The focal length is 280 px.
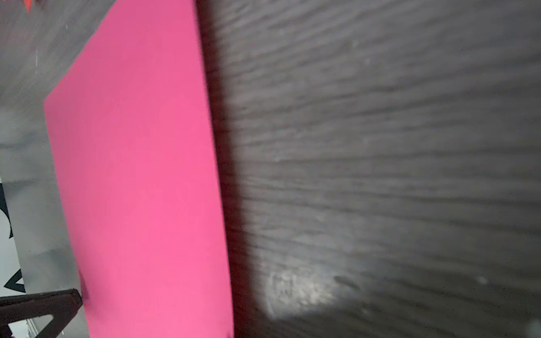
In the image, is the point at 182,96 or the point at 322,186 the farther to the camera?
the point at 182,96

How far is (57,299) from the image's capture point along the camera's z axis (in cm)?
18.5

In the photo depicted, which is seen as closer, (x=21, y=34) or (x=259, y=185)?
(x=259, y=185)

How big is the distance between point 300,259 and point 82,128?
5.69 inches

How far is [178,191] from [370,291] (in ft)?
0.23

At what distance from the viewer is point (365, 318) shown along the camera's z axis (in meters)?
0.06

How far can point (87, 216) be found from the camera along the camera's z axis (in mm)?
168

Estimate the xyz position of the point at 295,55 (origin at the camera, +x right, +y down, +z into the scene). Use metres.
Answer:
(0.005, -0.024, 0.067)

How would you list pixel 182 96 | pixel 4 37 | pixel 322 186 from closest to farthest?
pixel 322 186, pixel 182 96, pixel 4 37

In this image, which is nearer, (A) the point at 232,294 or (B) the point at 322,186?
(B) the point at 322,186

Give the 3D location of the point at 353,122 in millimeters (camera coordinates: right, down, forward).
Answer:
(17, -9, 61)

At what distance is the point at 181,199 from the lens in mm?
97

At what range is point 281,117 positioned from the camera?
71 millimetres

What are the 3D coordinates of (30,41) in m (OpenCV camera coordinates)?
(-0.186, -0.092, 0.204)

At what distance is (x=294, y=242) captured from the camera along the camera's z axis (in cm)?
7.3

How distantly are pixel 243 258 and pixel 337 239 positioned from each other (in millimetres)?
34

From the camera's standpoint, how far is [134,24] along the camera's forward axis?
4.03 inches

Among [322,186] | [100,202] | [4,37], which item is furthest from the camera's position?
[4,37]

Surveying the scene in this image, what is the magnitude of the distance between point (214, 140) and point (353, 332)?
62 mm

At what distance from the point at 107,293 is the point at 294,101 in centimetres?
17.0

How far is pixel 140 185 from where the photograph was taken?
0.11 meters

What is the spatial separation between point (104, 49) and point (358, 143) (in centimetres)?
11.7

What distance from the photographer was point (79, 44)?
0.464 ft
